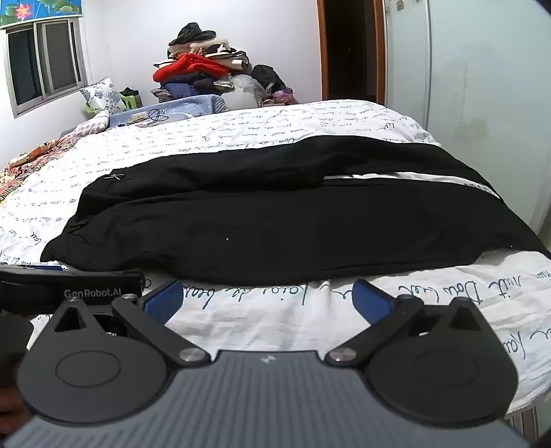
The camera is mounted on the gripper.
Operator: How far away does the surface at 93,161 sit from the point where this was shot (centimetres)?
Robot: 61.6 centimetres
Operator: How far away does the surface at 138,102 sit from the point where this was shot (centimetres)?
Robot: 254.8 centimetres
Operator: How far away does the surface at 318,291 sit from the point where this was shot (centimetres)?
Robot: 20.1 centimetres
